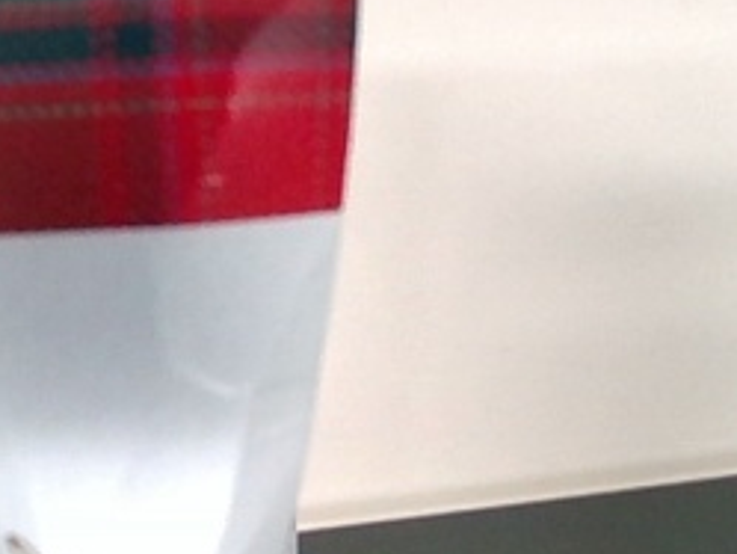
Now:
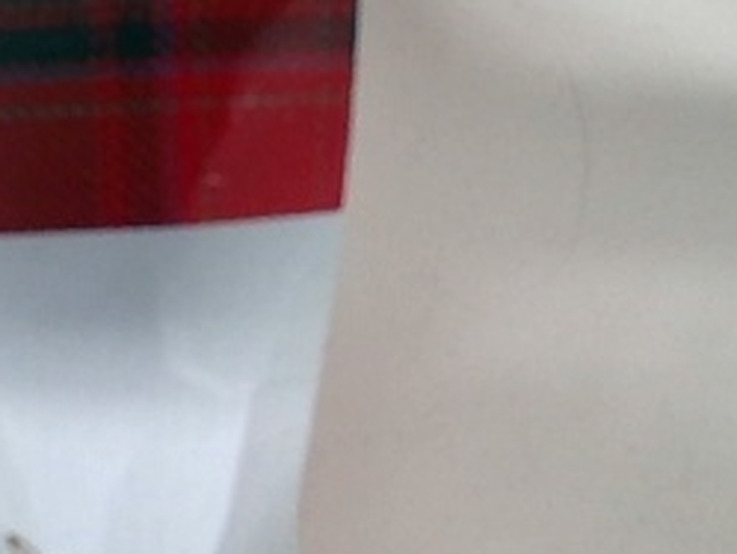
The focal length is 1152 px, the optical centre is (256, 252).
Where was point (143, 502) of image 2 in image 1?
moved
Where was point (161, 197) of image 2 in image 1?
moved
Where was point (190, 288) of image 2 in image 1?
moved
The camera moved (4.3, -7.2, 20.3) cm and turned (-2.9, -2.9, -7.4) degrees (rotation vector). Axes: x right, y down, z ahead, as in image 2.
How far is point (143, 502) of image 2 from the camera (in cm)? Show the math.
Match in image 1: it moved, so can't triangulate
Estimated depth ≈ 9.3 cm
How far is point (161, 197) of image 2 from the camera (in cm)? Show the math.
Match in image 1: it moved, so can't triangulate
Estimated depth ≈ 8.8 cm
